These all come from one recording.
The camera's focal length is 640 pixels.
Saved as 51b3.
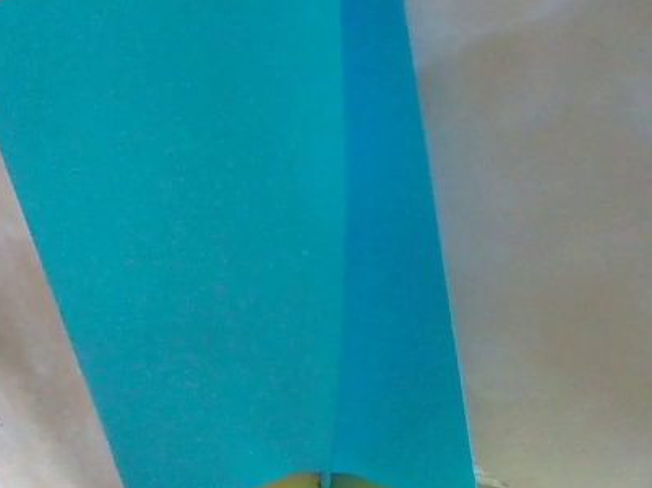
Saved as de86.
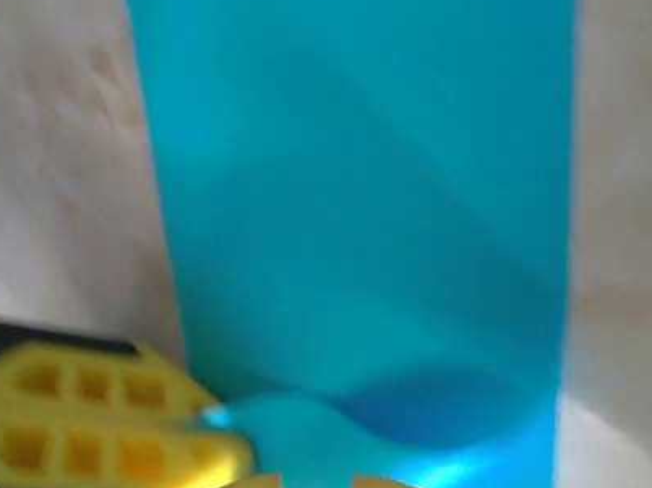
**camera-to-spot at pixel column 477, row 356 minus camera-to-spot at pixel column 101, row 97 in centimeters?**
-5.3 cm

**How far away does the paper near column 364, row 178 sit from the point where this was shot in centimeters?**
11.9 cm

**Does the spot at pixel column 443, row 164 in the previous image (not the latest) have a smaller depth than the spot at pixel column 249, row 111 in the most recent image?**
yes

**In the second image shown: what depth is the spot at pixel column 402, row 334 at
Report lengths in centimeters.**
12.2 cm

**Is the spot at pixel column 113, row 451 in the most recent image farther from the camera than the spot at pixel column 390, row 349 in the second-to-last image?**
yes

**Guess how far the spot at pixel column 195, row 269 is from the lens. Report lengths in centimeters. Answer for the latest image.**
15.7 cm

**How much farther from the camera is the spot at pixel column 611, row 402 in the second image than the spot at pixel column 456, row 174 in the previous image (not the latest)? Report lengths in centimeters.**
3.3 cm

